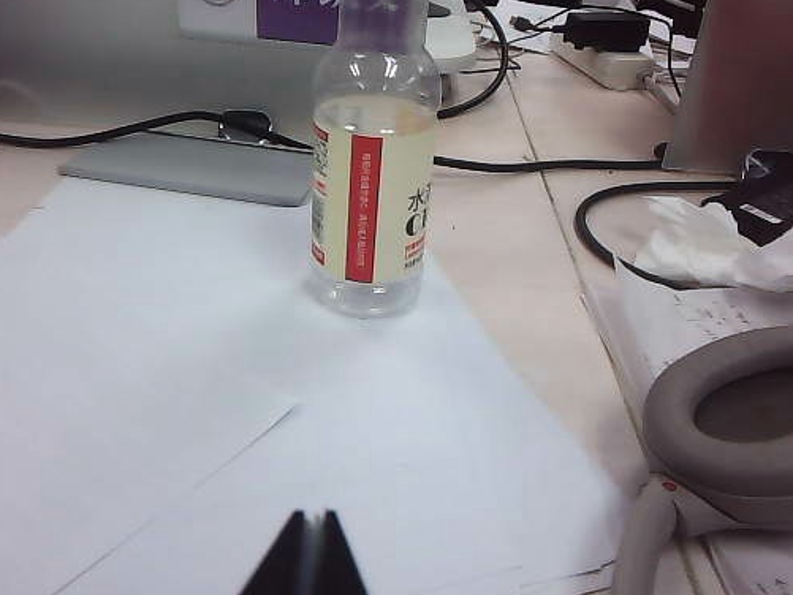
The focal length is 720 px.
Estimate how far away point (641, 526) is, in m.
0.25
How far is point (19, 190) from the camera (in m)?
0.50
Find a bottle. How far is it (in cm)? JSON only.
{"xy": [379, 79], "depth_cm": 33.6}
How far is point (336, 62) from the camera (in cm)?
34.2
